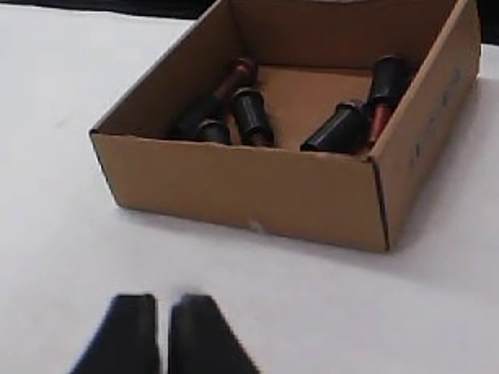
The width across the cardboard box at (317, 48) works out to 17.9 centimeters.
